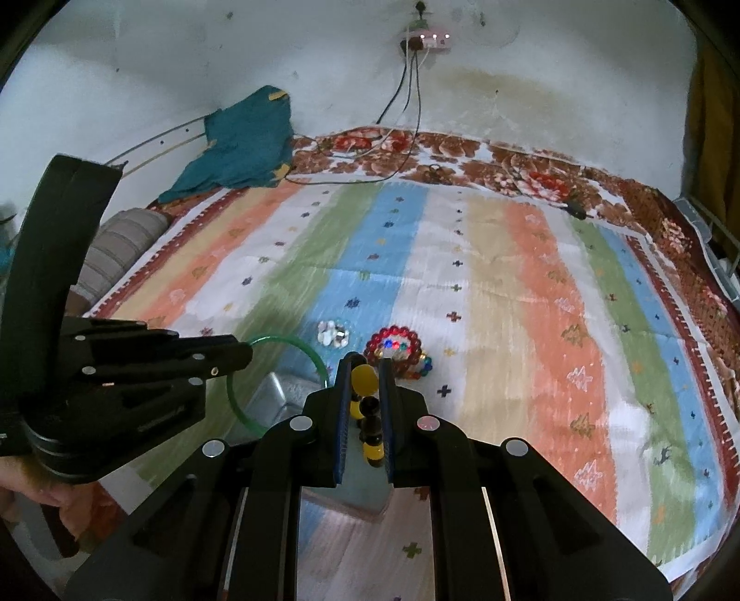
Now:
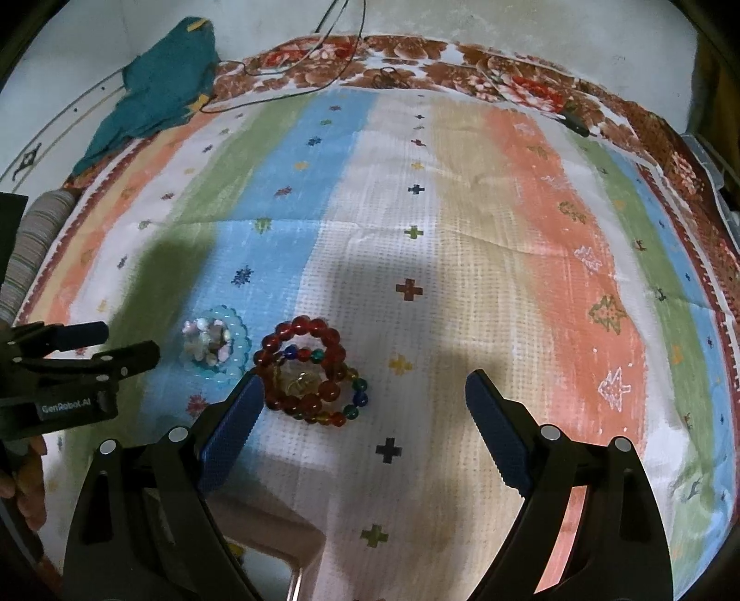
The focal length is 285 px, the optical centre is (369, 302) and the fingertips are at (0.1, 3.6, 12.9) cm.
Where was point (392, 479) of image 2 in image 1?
[446, 405]
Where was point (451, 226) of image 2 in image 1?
[477, 285]
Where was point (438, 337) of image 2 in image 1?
[469, 341]
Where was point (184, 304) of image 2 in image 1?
[309, 315]
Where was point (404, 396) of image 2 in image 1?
[451, 367]
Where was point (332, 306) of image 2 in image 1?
[411, 322]
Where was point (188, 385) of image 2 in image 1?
[319, 357]
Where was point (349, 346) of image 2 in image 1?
[422, 341]
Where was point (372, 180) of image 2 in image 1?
[430, 255]
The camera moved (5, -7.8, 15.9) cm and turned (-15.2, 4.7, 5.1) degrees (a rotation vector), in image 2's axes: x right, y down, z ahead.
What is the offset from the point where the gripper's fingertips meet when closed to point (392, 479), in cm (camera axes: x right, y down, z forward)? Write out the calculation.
Match in image 1: (446, 405)
Lens distortion: too large to triangulate
Depth by eye ≈ 14.5 cm
Right of the camera ≈ 1.4 cm
Down from the camera ≈ 10.5 cm
Offset = (right, down, depth) - fingertips = (1.4, 10.5, 14.5) - (0.1, 3.6, 12.9) = (1.3, 6.9, 1.6) cm
Between the fingers? no
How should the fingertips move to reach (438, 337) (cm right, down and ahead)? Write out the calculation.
Match in image 1: (469, 341)
Lens distortion: small
With the camera's turn undone = (469, 341) rotated by (15.2, -4.7, -5.1) degrees = (443, 257)
Shift in y = 257 - 337 = -80 px
Pixels from centre = 257 - 302 = -45 px
Depth = (focal length · move down - pixels from centre · move ahead) / shift = (285 · (-7.8) - (-45) · 15.9) / (-80) = (-2223 - (-715.5)) / (-80) = -1507.5 / (-80) = 18.8 cm
Right of the camera = (x - centre x) · depth / focal length = (438 - 369) · 18.8 / 285 = 4.6 cm
Down from the camera = (y - centre y) · depth / focal length = (337 - 302) · 18.8 / 285 = 2.3 cm
Offset = (right, down, depth) - fingertips = (4.6, 2.3, 18.8) - (0.1, 3.6, 12.9) = (4.5, -1.3, 5.9) cm
Between the fingers? no
